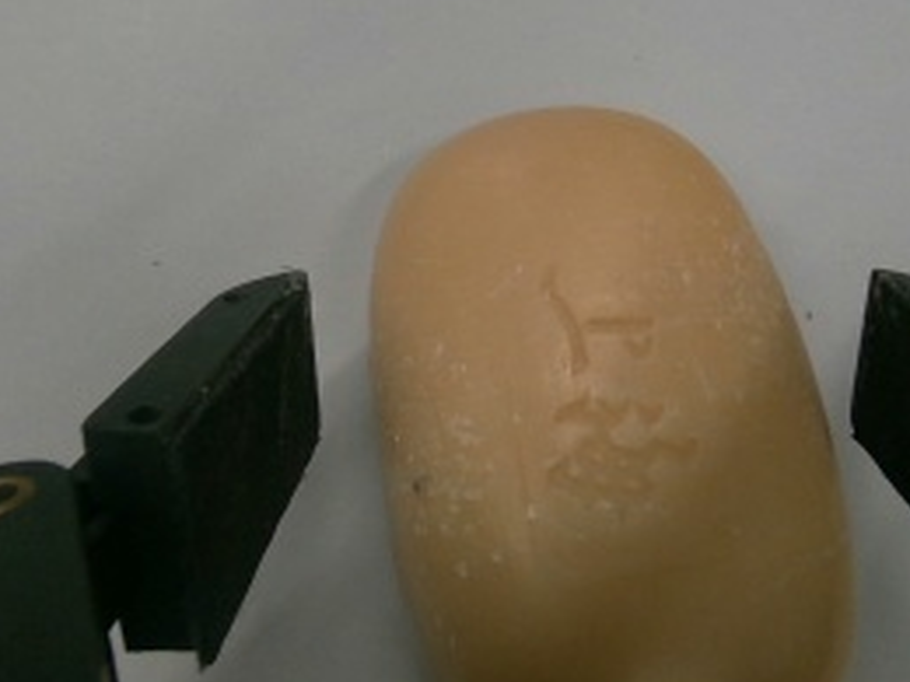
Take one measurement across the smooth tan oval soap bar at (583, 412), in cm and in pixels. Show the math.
Physical span ~ 5.4 cm
Edges: (385, 438), (812, 384)
Apparent span = sqrt((812 - 385)**2 + (438 - 384)**2) = 430 px
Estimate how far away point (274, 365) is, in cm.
8.3
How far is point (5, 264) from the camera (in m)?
0.123
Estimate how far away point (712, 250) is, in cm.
10.0
